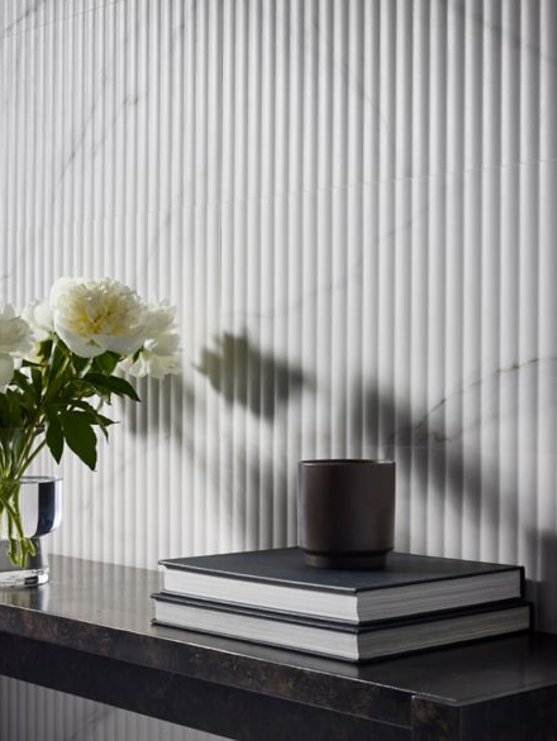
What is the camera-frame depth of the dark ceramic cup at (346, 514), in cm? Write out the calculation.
Edges: (346, 458), (346, 569)
True size parallel to the image plane: about 7.7 cm
Size in pixels = 569 - 458 = 111 px
Focal length: about 1210 px
Distance = focal length * true size / size in pixels = 1210 * 7.7 / 111 = 83.9 cm
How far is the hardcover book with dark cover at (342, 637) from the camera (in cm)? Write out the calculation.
Edges: (152, 620), (529, 630)
True size parallel to the image plane: about 25.1 cm
Size in pixels = sqrt((529 - 152)^2 + (630 - 620)^2) = 377 px
Distance = focal length * true size / size in pixels = 1210 * 25.1 / 377 = 80.6 cm
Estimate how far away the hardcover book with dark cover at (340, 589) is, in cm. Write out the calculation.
Edges: (161, 580), (521, 596)
True size parallel to the image plane: about 24.4 cm
Size in pixels = sqrt((521 - 161)^2 + (596 - 580)^2) = 360 px
Distance = focal length * true size / size in pixels = 1210 * 24.4 / 360 = 82.0 cm
